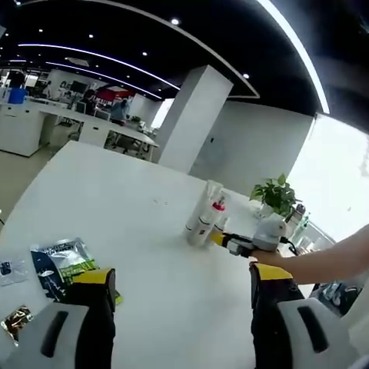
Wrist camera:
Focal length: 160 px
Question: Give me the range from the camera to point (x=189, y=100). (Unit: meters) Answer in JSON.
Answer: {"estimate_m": 2.51}

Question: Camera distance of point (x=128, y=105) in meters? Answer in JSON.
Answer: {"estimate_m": 3.65}

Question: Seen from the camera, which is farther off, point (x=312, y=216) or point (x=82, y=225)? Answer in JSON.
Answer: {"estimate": "point (x=312, y=216)"}

